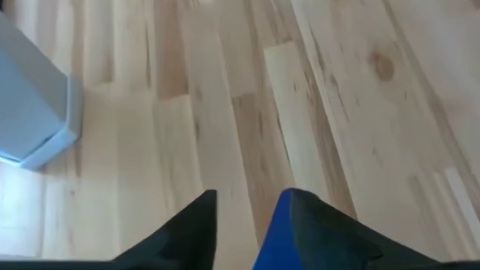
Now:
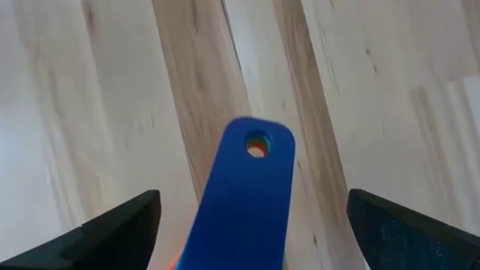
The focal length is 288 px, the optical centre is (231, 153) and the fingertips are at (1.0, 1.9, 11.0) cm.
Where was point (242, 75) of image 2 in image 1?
[289, 163]
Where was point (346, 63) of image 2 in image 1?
[360, 158]
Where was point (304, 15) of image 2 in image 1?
[329, 126]
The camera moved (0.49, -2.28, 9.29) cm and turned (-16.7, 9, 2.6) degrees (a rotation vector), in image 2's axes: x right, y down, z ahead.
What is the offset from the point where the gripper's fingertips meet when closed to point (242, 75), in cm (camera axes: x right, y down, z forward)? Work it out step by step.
Same point in image 1: (289, 163)
Lens distortion: small
Corrected for the turn = (289, 163) rotated by (16.7, -9, -2.6) degrees = (242, 76)
Disparity in y = 76 − 75 = 1 px, too small to triangulate
Depth by eye ≈ 17.3 cm
Right of the camera = (x − centre x) × depth / focal length = (242 − 231) × 17.3 / 288 = 0.7 cm
Down from the camera = (y − centre y) × depth / focal length = (75 − 153) × 17.3 / 288 = -4.7 cm
From the fingertips = (right, down, depth) − fingertips = (0.7, -4.7, 17.3) − (1.0, 1.9, 11.0) = (-0.3, -6.6, 6.3) cm
Would closing now pinch that exact spot? no
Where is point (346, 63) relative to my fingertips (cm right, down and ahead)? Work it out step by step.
Same point in image 1: (360, 158)
Lens distortion: small
Corrected for the turn = (360, 158) rotated by (16.7, -9, -2.6) degrees = (311, 69)
Disparity in x = 311 − 346 = -35 px
Pixels from centre = 311 − 231 = 80 px
Depth = (focal length × move right − pixels from centre × move ahead) / disparity = (288 × 0.49 − 80 × 9.29) / (-35) = (141.12 − 743.2) / (-35) = -602.08 / (-35) = 17.2 cm
Right of the camera ≈ 7.0 cm
Down from the camera ≈ -5.5 cm
From the fingertips = (right, down, depth) − fingertips = (7.0, -5.5, 17.2) − (1.0, 1.9, 11.0) = (6.0, -7.4, 6.2) cm
Would closing now pinch that exact spot? no
